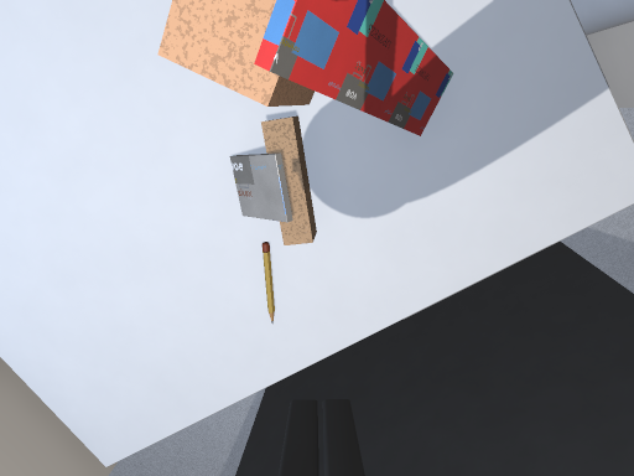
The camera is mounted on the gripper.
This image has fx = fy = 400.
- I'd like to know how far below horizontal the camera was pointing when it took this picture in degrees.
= 70
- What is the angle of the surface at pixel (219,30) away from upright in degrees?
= 90
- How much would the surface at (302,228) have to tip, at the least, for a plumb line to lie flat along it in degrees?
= 89
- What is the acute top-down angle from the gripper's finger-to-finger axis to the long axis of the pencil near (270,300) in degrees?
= 89
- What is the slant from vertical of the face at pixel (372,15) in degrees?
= 29
